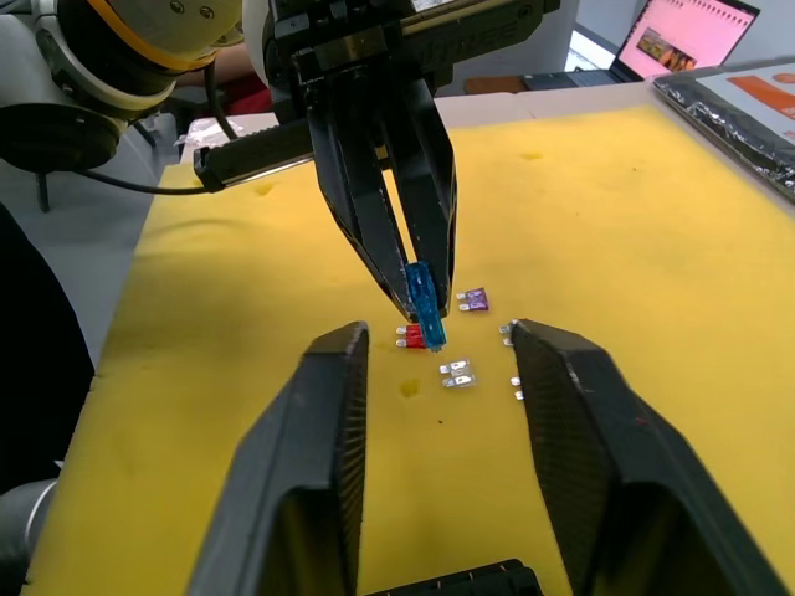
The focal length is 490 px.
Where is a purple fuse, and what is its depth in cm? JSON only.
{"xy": [473, 301], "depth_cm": 32.1}
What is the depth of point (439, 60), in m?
0.134
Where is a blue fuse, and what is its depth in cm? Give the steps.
Pixel: (417, 272)
Opposite edges: (415, 264), (435, 351)
Size in pixels = √((435 − 415)² + (351 − 264)²) = 89 px
Actual size ≈ 2.0 cm
Depth = focal length × actual size ÷ size in pixels = 490 × 2.0 ÷ 89 = 11.0 cm
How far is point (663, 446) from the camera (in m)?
0.062
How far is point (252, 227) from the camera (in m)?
0.385
